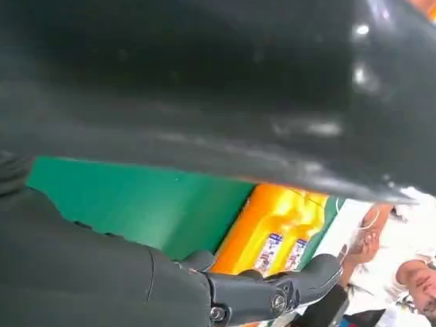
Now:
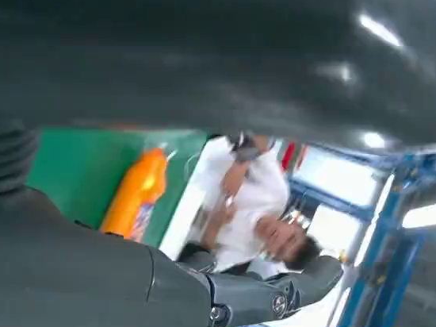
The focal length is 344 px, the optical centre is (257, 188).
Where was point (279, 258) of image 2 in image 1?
[426, 312]
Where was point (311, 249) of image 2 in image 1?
out of view
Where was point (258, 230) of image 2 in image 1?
[401, 276]
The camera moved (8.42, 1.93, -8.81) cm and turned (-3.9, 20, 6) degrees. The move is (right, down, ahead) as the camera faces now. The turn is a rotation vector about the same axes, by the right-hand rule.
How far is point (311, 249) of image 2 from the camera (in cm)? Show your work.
In image 1: out of view, so can't triangulate
Depth ≈ 137.1 cm
